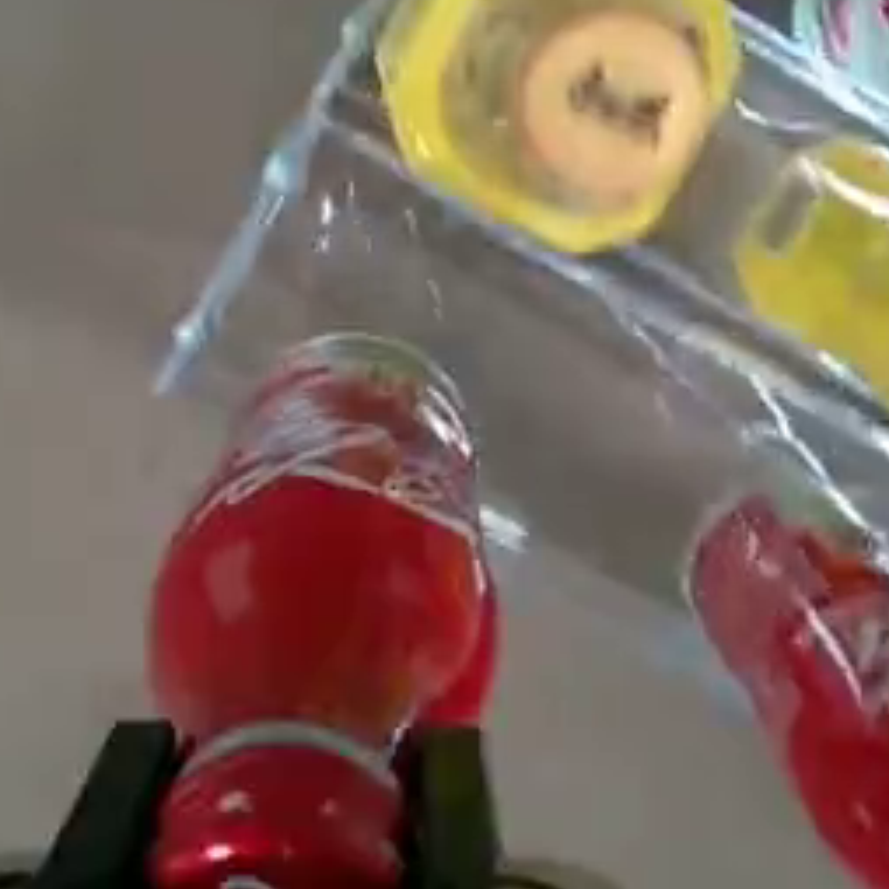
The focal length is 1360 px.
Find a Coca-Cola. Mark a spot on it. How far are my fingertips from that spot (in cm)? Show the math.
Where the fingertips would meet: at (301, 796), depth: about 15.6 cm
Coca-Cola: at (323, 589), depth: about 17.5 cm
Ahead = object depth - fingertip depth = 17.5 - 15.6 = 1.9 cm
Right of the fingertips: about 0.2 cm
Down from the fingertips: about -2.0 cm
Distance = sqrt(ahead^2 + right^2 + down^2) = sqrt(1.9^2 + 0.2^2 + (-2.0)^2) = 2.8 cm
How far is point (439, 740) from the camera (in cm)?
14.2
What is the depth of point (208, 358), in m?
0.540
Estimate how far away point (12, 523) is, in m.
0.559
